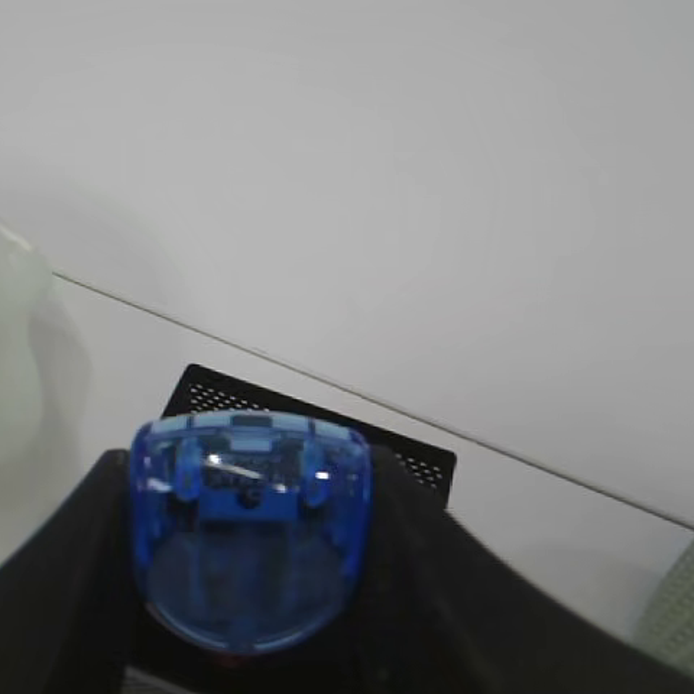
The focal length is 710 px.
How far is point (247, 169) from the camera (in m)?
0.41
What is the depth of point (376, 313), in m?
0.34
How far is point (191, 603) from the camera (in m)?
0.11
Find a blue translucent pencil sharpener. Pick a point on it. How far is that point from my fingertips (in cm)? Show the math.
Where the fingertips would meet: at (241, 468), depth ≈ 12.1 cm
Blue translucent pencil sharpener: at (250, 502), depth ≈ 10.6 cm
Ahead = object depth - fingertip depth = 10.6 - 12.1 = -1.5 cm
Right of the fingertips ≈ 0.2 cm
Down from the fingertips ≈ 0.2 cm
Total distance = √(ahead² + right² + down²) = √((-1.5)² + 0.2² + 0.2²) = 1.5 cm
